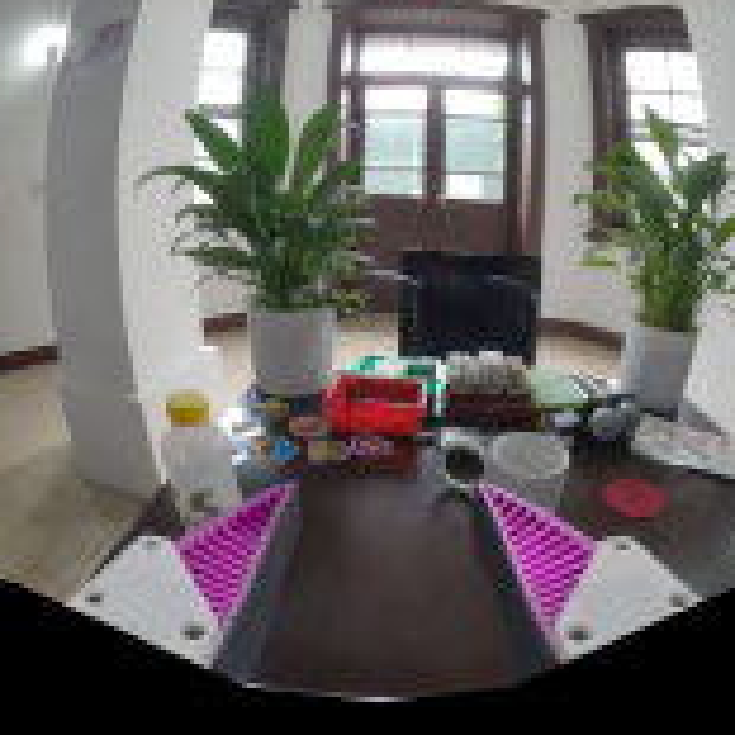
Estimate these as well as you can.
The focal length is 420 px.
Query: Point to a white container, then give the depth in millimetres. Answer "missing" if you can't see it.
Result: (x=196, y=476), 338 millimetres
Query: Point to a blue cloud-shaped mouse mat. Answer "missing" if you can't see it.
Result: missing
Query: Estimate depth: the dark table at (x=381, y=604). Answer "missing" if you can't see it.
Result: approximately 332 millimetres
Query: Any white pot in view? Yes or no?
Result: yes
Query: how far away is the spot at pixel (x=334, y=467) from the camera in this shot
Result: approximately 542 millimetres
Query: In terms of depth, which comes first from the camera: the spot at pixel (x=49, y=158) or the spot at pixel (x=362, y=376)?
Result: the spot at pixel (x=362, y=376)
